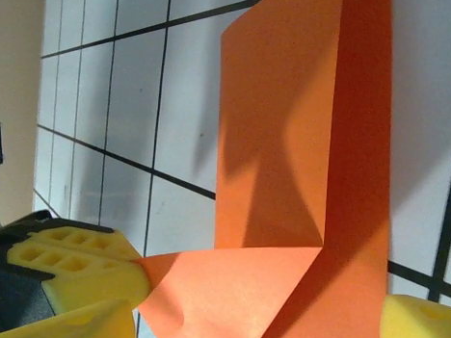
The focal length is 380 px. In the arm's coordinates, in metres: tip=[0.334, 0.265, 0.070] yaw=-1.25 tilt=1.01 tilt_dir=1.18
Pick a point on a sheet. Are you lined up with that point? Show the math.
Sheet: at (324, 164)
Going straight down, the gripper lands at: (383, 289)
Gap right in the picture ~ -0.009 m
Gap up in the picture ~ 0.042 m
Picture right, in the arm's axes = (cos(yaw), sin(yaw)) = (cos(-1.25), sin(-1.25)) = (0.315, -0.949)
Picture up, in the arm's axes = (-sin(yaw), cos(yaw)) = (0.949, 0.315)
Move = gap right * picture right + gap up * picture up = -0.009 * (0.315, -0.949) + 0.042 * (0.949, 0.315) = (0.037, 0.022) m
Goal = tip + move = (0.334, 0.265) + (0.037, 0.022) = (0.371, 0.287) m
Distance to move = sqrt(0.037**2 + 0.022**2) = 0.043 m
Lined up (within 0.02 m)? 0.043 >= 0.02, so no
